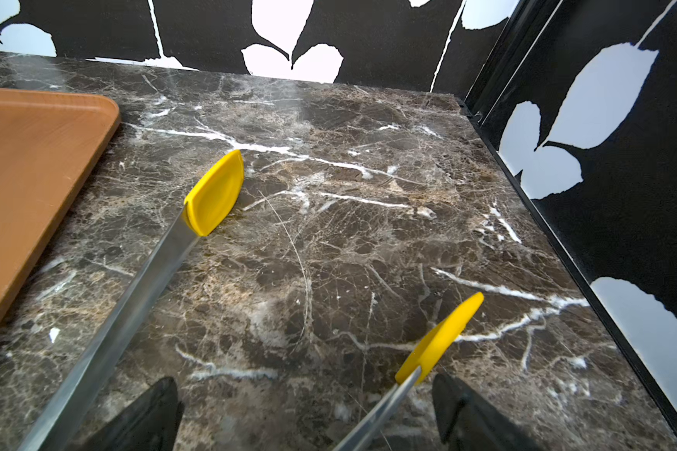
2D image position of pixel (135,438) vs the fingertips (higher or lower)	lower
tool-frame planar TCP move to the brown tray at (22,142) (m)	left: 0.250; up: 0.057
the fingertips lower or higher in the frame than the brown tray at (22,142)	lower
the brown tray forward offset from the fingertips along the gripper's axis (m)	0.174
